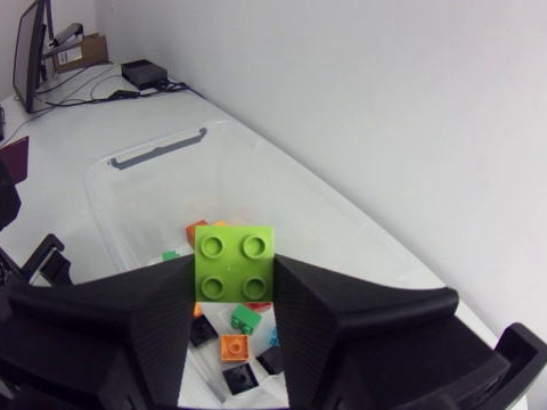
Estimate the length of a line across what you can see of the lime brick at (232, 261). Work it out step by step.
Actual size ≈ 3.1 cm
Opposite edges: (231, 302), (233, 225)
Size in the image = √((233 - 231)² + (302 - 225)²) = 77 px
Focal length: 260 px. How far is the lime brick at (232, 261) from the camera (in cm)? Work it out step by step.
Distance = focal length × actual size / size in the image = 260 × 3.1 / 77 = 10.5 cm
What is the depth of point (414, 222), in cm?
39.1
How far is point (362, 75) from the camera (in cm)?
37.2
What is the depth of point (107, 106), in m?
0.732
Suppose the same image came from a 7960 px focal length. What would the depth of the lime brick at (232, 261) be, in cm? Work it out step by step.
Distance = focal length × actual size / size in the image = 7960 × 3.1 / 77 = 320.5 cm
